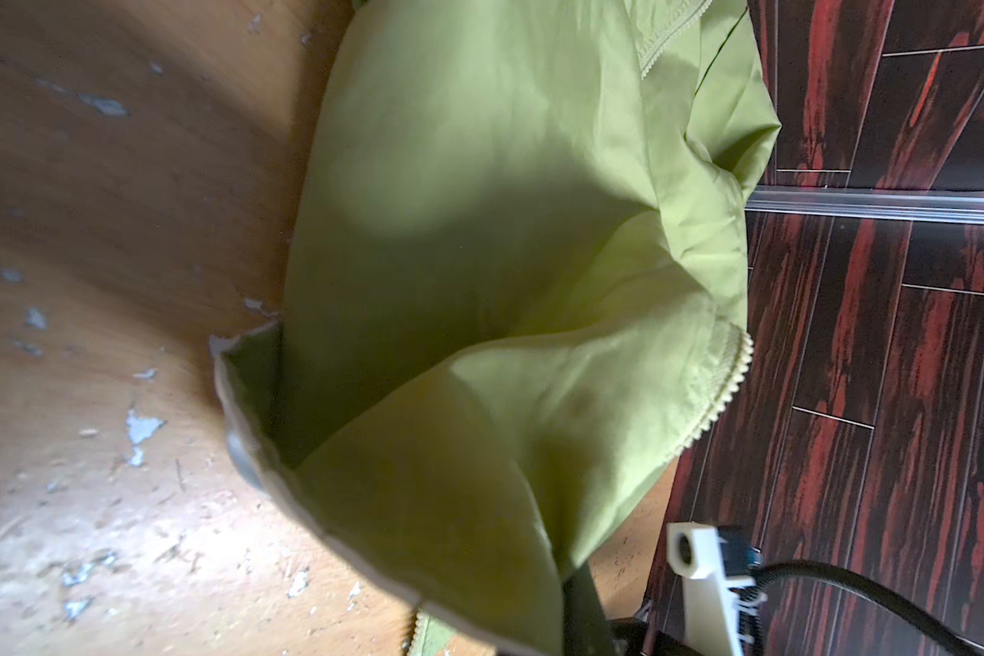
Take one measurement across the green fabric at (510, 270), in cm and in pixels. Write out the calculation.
Physical size ≈ 15.5 cm
Opposite edges: (302, 198), (749, 354)
Size in the image = √((749 − 302)² + (354 − 198)²) = 473 px
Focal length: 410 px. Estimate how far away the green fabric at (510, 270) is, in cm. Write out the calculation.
Depth = focal length × physical size ÷ size in the image = 410 × 15.5 ÷ 473 = 13.4 cm
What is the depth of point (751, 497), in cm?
68.9
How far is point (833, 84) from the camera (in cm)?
54.4
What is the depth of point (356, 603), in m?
0.172
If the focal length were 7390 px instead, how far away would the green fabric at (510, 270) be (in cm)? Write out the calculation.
Depth = focal length × physical size ÷ size in the image = 7390 × 15.5 ÷ 473 = 242.2 cm
